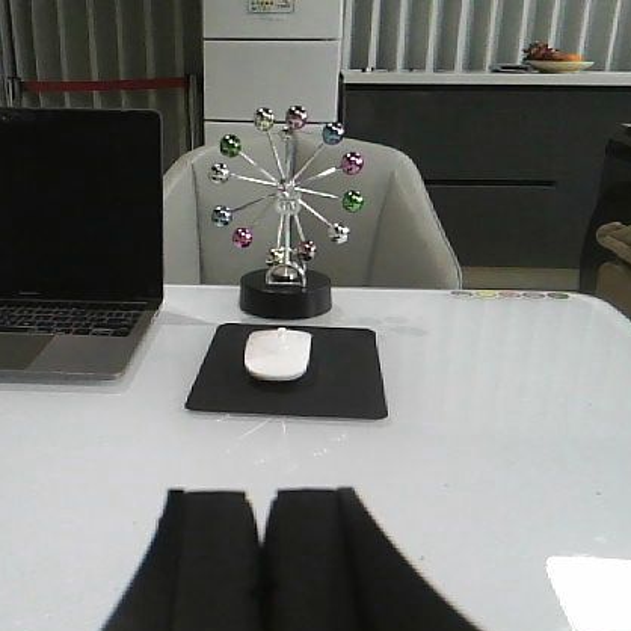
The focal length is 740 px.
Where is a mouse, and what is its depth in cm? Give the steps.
Position in the image: (275, 353)
Edges: (245, 351), (308, 356)
Size in pixels = sqrt((308 - 245)^2 + (356 - 351)^2) = 63 px
Physical size: about 5.5 cm
Distance from the camera = focal length * physical size / size in pixels = 740 * 5.5 / 63 = 64.6 cm
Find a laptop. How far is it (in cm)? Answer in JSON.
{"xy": [30, 207], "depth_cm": 80.8}
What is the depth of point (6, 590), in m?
0.403
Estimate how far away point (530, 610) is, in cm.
37.5
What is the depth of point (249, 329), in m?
0.757
